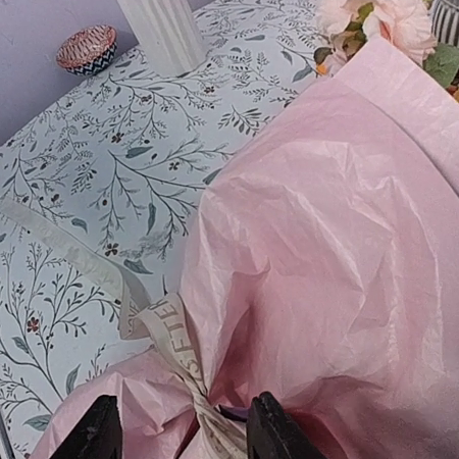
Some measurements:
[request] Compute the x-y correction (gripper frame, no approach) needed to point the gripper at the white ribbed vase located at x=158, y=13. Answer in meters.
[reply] 0.025 to the left; 0.172 up
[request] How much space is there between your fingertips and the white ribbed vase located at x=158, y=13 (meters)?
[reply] 0.420
